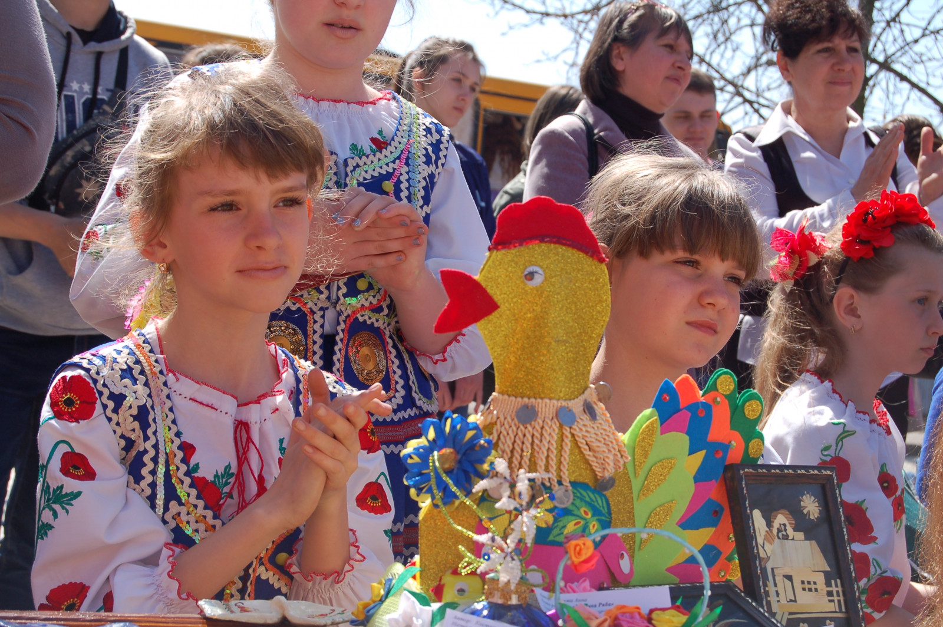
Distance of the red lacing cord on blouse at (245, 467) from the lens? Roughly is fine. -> 46 in
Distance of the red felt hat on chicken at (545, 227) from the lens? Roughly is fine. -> 38 in
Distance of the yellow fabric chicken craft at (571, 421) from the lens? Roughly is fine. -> 37 in
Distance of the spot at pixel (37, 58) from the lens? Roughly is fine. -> 46 in
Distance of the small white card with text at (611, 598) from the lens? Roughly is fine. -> 36 in
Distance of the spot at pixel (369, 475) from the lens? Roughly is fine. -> 48 in
